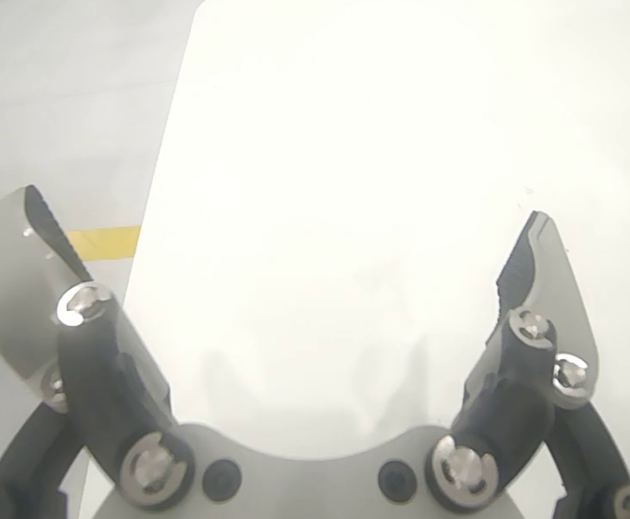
Query: Nearer to camera: the spot at <215, 322>, or the spot at <404, 90>?
Result: The spot at <215, 322>.
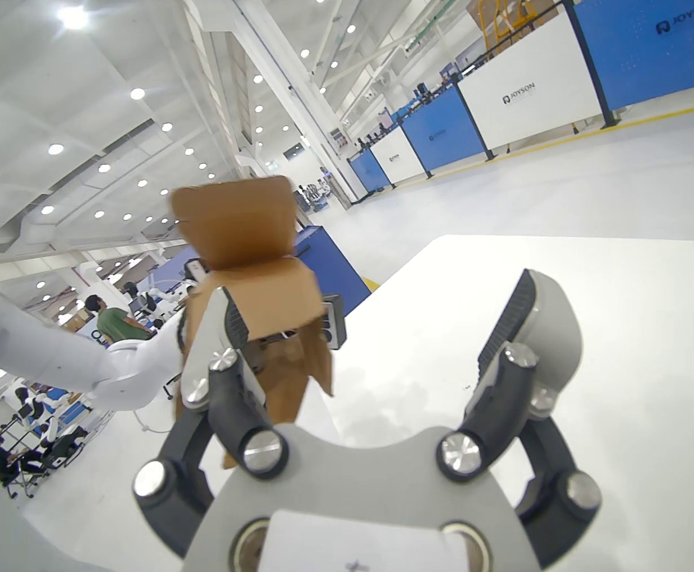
Query: Nearer to camera: the spot at <601, 353>, or the spot at <481, 224>?
Result: The spot at <601, 353>.
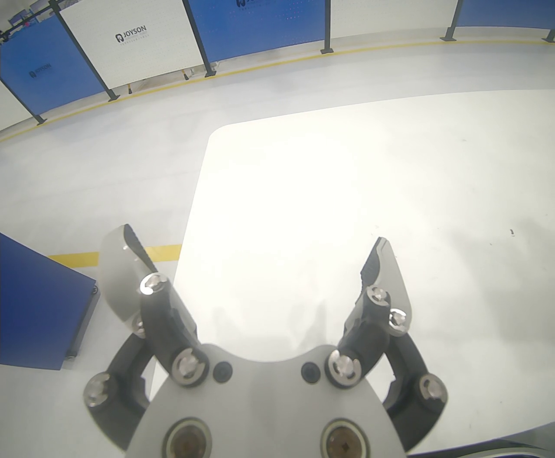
Query: Nearer to camera: the spot at <284, 65>, or the spot at <478, 271>?
Result: The spot at <478, 271>.
